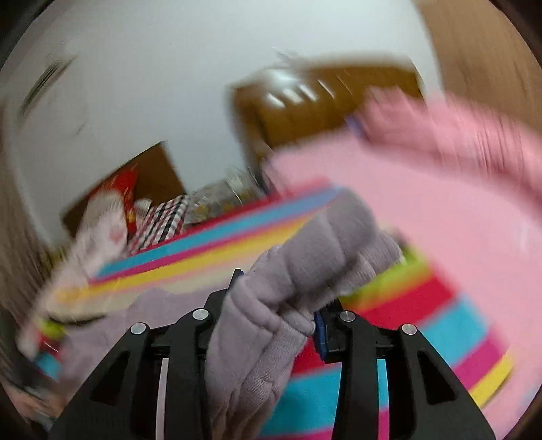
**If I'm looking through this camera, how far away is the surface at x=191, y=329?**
That's 7.1 cm.

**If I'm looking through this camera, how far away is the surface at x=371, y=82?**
That's 134.1 cm.

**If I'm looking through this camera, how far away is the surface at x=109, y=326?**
That's 27.7 cm.

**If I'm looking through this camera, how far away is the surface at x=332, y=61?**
That's 129.2 cm.

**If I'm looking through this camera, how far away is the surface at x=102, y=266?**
That's 52.3 cm.

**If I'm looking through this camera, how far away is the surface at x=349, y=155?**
That's 110.3 cm.

